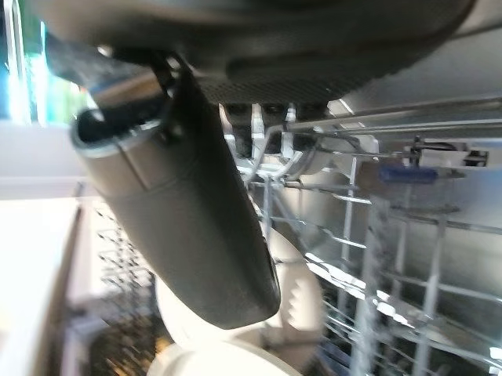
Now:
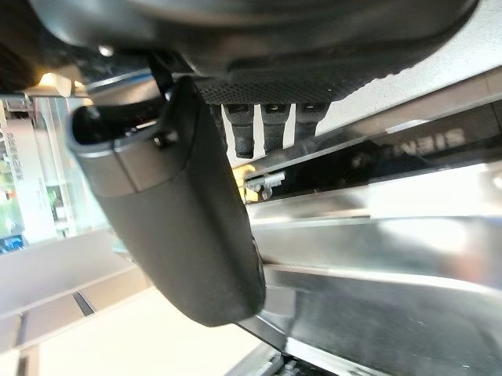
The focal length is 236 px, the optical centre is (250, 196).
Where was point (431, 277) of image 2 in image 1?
out of view
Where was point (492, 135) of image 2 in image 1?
out of view
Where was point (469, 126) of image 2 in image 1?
out of view
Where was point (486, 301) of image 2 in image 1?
out of view
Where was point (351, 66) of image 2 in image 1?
on the gripper
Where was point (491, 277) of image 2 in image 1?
out of view
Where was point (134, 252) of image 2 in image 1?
moved
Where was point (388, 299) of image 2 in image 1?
out of view
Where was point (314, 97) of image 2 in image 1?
on the gripper
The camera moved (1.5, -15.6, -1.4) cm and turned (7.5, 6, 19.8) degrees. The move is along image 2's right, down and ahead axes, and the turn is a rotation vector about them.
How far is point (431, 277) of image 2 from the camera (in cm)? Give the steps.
In image 1: out of view, so can't triangulate
Depth ≈ 8.0 cm
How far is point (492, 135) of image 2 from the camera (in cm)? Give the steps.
In image 1: out of view, so can't triangulate
Depth ≈ 10.6 cm
